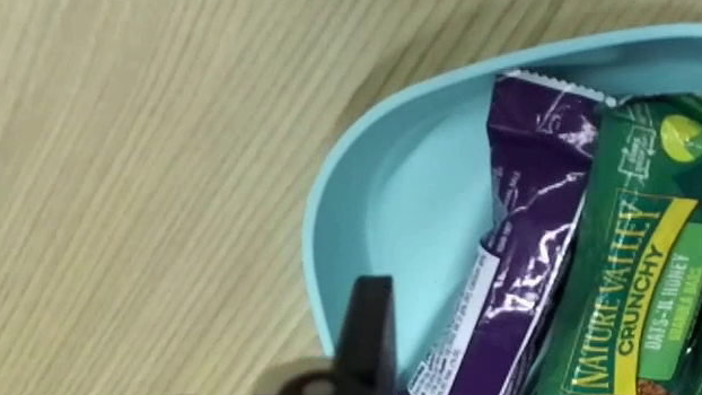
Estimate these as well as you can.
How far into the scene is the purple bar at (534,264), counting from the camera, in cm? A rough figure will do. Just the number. 25
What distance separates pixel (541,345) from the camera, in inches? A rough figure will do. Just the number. 11
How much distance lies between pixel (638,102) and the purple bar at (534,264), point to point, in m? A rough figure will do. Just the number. 0.06
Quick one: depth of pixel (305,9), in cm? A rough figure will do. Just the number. 28
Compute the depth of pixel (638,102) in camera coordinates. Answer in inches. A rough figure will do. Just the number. 9
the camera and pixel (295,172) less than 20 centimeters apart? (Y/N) N
